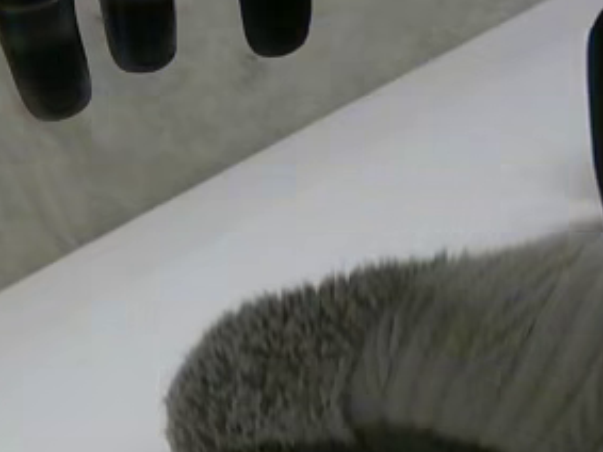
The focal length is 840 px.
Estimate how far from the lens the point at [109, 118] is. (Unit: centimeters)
68.4 centimeters
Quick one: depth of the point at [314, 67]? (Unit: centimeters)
78.3 centimeters
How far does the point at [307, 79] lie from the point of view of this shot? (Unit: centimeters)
78.0 centimeters
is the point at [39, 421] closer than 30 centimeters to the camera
no
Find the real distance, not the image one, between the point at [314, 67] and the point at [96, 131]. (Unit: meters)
0.214 meters
